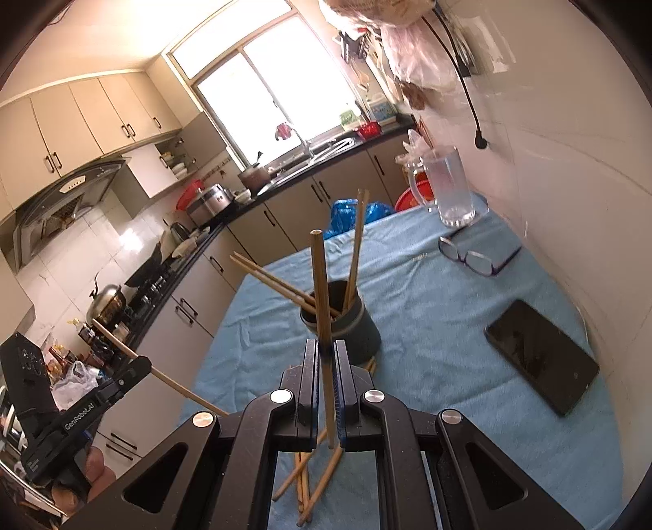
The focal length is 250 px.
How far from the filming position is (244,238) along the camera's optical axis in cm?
174.5

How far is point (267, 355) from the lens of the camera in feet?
1.475

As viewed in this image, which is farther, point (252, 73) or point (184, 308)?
point (252, 73)

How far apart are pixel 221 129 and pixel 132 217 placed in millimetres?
1062

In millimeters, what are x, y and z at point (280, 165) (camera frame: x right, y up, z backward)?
(-342, 972, -1924)

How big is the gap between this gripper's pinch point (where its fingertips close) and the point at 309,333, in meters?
0.317

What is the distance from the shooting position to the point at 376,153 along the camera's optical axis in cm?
129.5

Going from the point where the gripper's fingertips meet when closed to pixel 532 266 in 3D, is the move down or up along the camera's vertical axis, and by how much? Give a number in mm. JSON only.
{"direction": "up", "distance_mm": 59}

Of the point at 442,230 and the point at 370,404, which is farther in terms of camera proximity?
the point at 442,230

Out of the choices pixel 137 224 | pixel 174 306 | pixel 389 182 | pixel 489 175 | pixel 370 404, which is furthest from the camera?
pixel 137 224

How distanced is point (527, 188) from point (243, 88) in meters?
2.139

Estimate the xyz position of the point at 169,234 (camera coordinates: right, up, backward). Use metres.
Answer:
(-1.244, 0.387, -1.747)

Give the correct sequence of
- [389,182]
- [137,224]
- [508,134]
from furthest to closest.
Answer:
[137,224]
[389,182]
[508,134]

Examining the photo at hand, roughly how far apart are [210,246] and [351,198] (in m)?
0.940

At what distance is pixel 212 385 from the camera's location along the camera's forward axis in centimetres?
45.3

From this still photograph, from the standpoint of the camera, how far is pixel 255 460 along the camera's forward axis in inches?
1.91

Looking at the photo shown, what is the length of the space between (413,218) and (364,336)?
14.22 inches

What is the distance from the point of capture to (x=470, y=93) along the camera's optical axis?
41.3 centimetres

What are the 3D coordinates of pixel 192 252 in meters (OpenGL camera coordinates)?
(-0.806, 0.184, -1.408)

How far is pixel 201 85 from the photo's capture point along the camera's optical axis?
1511 mm

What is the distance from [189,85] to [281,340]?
7.831 ft

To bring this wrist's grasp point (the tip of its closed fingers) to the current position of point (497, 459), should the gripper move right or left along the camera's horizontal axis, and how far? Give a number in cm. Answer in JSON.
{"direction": "right", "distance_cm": 4.6}

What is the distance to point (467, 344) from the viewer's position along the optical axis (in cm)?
27.4

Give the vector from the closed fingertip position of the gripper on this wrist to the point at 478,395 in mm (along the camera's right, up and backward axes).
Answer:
(174, -91, -89)

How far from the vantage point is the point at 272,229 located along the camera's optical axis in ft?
5.515

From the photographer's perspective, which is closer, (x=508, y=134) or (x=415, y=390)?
(x=415, y=390)

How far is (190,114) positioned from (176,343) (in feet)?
6.198
